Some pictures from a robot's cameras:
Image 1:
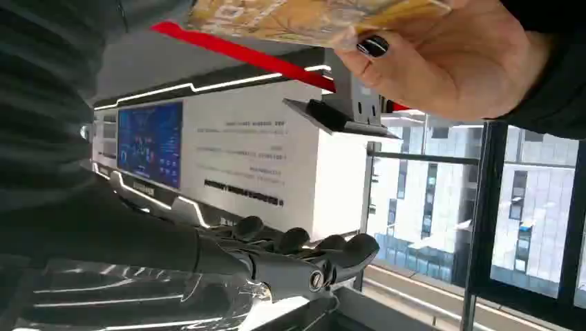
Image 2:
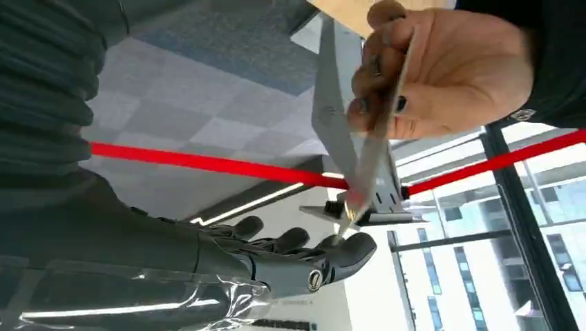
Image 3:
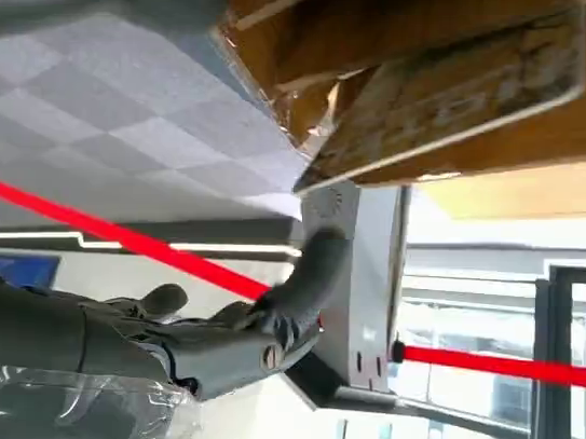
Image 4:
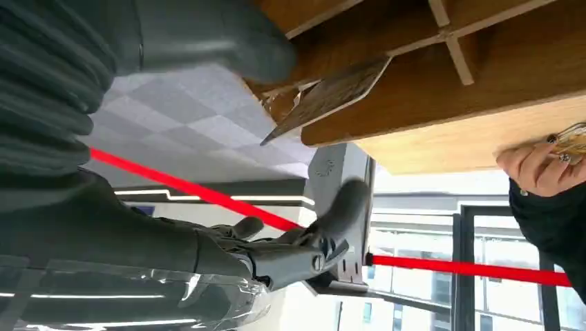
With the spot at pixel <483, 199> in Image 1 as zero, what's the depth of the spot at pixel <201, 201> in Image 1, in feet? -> 5.9
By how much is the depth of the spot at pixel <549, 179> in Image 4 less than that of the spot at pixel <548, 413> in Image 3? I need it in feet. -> 8.5
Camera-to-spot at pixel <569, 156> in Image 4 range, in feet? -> 1.2
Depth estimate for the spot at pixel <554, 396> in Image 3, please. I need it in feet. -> 9.9
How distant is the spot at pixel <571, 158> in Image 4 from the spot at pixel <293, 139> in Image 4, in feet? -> 6.9
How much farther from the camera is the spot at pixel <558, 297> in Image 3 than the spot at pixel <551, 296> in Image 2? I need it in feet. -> 2.6
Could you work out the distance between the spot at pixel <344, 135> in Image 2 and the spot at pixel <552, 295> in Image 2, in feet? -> 8.5
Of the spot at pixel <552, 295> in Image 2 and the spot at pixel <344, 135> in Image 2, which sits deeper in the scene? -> spot at pixel <552, 295> in Image 2
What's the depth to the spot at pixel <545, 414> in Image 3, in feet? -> 9.8
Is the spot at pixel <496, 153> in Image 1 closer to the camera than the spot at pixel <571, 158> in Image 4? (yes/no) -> no
